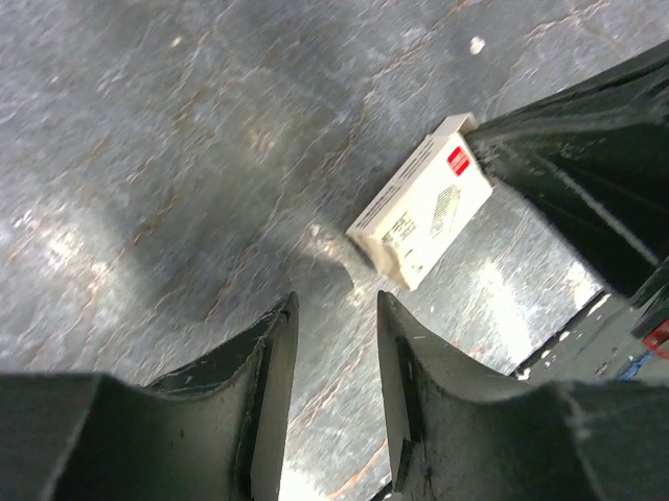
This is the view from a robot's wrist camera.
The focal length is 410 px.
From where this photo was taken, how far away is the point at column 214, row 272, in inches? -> 5.5
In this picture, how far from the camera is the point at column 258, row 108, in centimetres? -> 13.4
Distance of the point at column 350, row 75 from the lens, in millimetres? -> 144
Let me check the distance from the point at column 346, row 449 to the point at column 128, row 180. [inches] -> 5.4
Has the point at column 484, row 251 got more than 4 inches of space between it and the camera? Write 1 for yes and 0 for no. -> 1
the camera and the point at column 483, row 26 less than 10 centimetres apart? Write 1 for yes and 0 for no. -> 0
